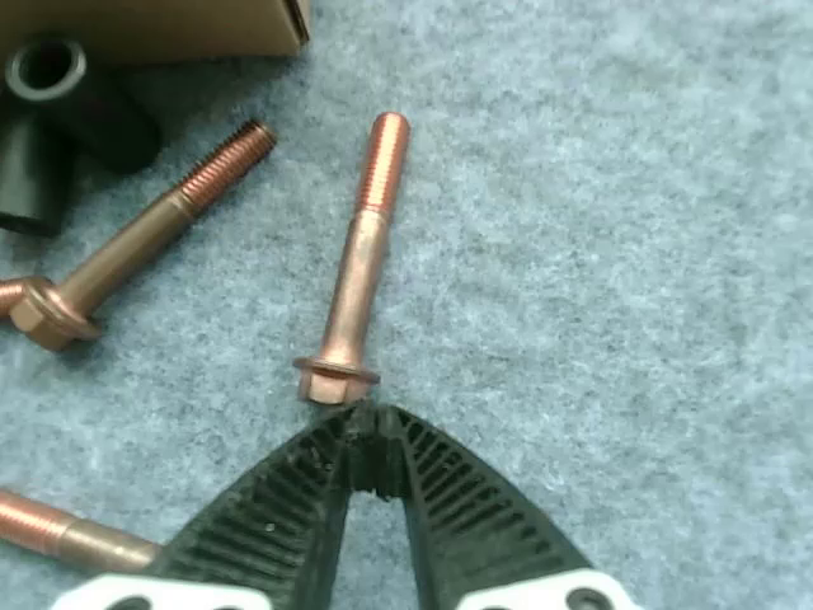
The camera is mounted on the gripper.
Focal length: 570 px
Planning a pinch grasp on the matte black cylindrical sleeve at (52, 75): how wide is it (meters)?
Approximately 0.016 m.
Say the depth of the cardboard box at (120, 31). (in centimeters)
That's 13.8 cm.
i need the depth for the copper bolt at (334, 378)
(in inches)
Close to 4.9 in.
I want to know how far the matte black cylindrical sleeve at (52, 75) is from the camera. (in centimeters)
12.9 cm, roughly.
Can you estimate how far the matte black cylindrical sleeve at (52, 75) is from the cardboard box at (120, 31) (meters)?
It comes to 0.020 m.
